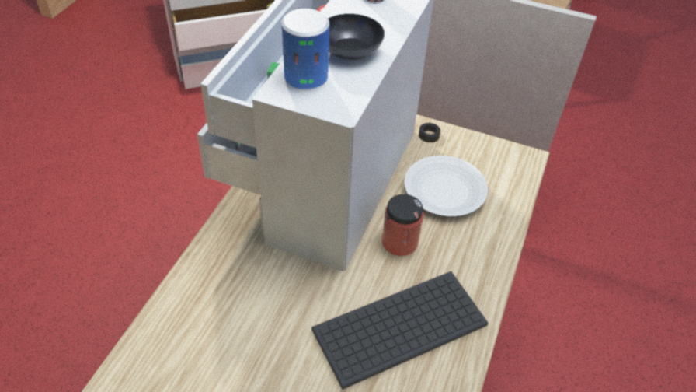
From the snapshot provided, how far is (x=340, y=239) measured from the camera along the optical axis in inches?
48.52

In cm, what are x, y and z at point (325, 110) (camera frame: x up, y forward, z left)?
(13.5, 104.8, 3.5)

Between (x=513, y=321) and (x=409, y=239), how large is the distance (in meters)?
0.980

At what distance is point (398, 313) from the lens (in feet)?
4.007

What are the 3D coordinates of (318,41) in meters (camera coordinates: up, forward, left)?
(0.238, 1.015, 0.046)

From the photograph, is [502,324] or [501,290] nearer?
[501,290]

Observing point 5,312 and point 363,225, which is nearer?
point 363,225

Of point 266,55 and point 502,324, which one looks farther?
point 502,324

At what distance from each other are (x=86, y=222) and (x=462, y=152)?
56.90 inches

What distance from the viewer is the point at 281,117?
41.94 inches

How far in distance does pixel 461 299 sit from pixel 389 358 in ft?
0.621

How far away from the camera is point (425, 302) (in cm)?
124.0

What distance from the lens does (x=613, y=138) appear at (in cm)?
273.7

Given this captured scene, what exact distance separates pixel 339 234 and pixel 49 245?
1.448 meters

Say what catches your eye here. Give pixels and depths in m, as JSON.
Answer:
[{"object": "can", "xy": [305, 48], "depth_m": 1.017}, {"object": "bowl", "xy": [354, 36], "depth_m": 1.180}, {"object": "keyboard", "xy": [397, 328], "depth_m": 1.199}]

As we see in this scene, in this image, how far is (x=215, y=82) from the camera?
1122mm

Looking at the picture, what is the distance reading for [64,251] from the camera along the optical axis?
2.243 m

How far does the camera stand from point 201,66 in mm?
2781
